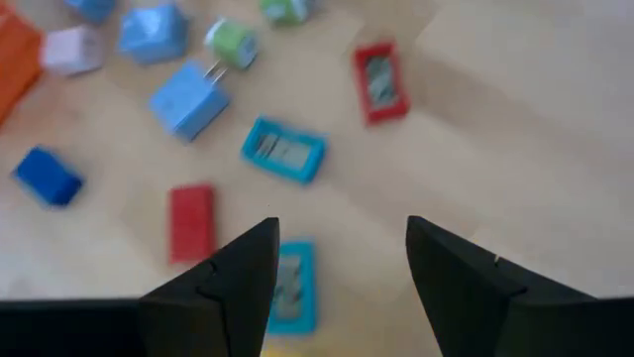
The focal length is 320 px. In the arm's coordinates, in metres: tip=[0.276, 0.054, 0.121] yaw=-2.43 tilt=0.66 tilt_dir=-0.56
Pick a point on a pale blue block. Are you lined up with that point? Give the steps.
Pale blue block: at (188, 102)
Where the gripper would land if lowered straight down: (372, 249)
Error right in the picture ≈ -0.148 m
Error up in the picture ≈ 0.122 m
Picture right, in the arm's axes = (cos(yaw), sin(yaw)) = (cos(-2.43), sin(-2.43)) = (-0.757, -0.653)
Picture up, in the arm's axes = (-sin(yaw), cos(yaw)) = (0.653, -0.757)
Move = error right · picture right + error up · picture up = -0.148 · (-0.757, -0.653) + 0.122 · (0.653, -0.757) = (0.192, 0.004) m
Target = tip + move = (0.276, 0.054) + (0.192, 0.004) = (0.468, 0.058) m
Distance to move = √(0.192² + 0.004²) = 0.192 m
Lined up (within 0.02 m)? 0.192 ≥ 0.02, so no
